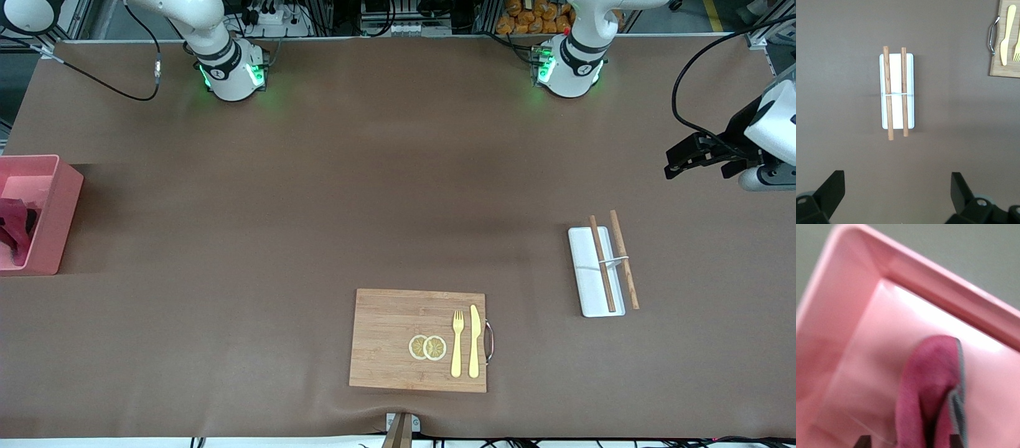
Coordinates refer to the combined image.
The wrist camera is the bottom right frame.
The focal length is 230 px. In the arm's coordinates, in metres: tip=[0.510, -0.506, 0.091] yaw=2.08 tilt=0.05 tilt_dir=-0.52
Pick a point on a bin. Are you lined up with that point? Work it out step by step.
Bin: pixel (931, 305)
Spot straight below the gripper: (916, 420)
Gap right in the image ≈ 0.014 m
Gap up in the image ≈ 0.103 m
Image right, in the arm's axes = (cos(yaw), sin(yaw)) = (cos(2.08), sin(2.08)) = (-0.487, 0.873)
Image up, in the arm's axes = (-sin(yaw), cos(yaw)) = (-0.873, -0.487)
Move = gap right * image right + gap up * image up = 0.014 * (-0.487, 0.873) + 0.103 * (-0.873, -0.487) = (-0.097, -0.038) m
Target = tip + move = (0.510, -0.506) + (-0.097, -0.038) = (0.413, -0.544) m
Length of the move = sqrt((-0.097)^2 + (-0.038)^2) = 0.104 m
Lined up (within 0.02 m)? 0.104 >= 0.02, so no
